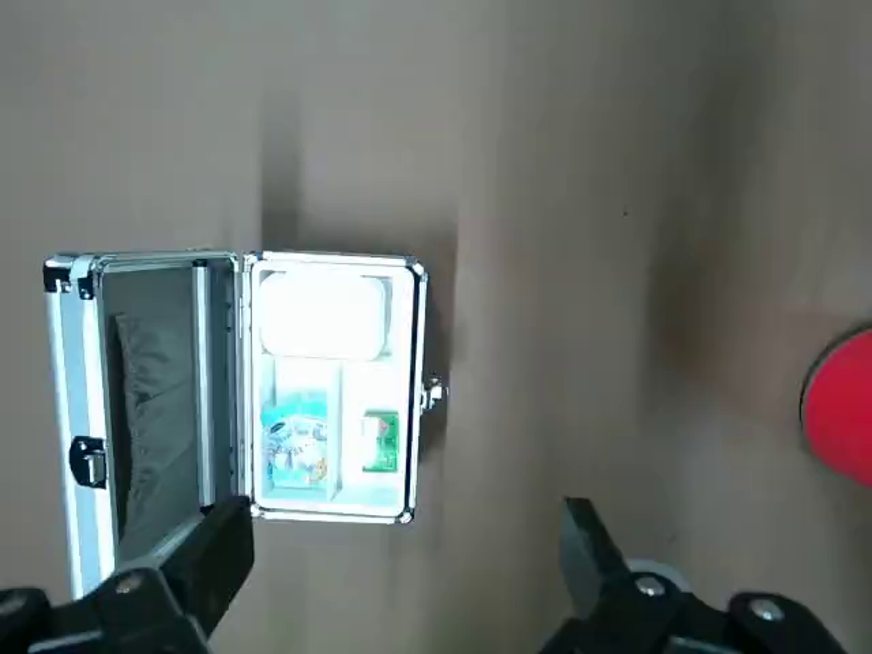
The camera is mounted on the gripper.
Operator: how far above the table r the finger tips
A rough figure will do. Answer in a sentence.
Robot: I'd estimate 44 centimetres.
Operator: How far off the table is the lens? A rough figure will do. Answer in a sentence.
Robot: The camera is at 59 centimetres.
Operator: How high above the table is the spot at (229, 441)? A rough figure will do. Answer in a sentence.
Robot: It's 12 centimetres up.
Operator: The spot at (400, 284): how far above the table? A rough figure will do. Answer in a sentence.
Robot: Its height is 11 centimetres.
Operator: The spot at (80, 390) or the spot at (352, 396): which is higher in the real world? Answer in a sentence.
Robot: It's the spot at (80, 390).
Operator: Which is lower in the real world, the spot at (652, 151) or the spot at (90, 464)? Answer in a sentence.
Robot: The spot at (652, 151) is lower.
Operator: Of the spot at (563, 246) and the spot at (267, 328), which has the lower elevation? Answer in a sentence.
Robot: The spot at (563, 246) is lower.
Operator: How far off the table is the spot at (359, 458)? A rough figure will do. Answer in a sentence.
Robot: Its height is 10 centimetres.
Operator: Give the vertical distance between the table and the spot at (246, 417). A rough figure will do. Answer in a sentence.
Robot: Its height is 11 centimetres.
